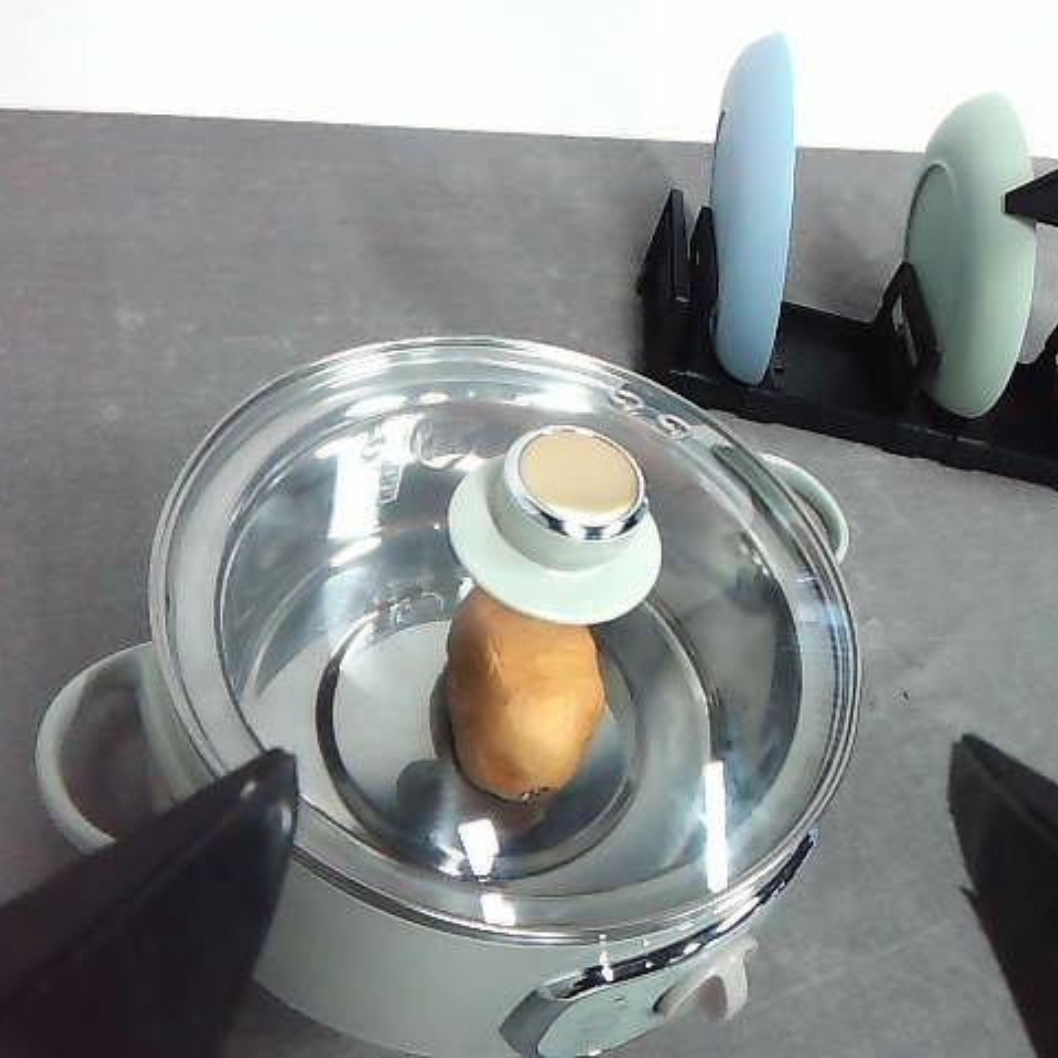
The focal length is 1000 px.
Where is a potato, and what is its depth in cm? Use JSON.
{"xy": [523, 693], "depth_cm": 36.3}
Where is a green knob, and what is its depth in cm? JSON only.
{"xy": [567, 519], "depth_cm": 29.8}
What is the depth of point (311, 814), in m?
0.29
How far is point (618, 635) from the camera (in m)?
0.47
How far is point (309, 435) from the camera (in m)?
0.38
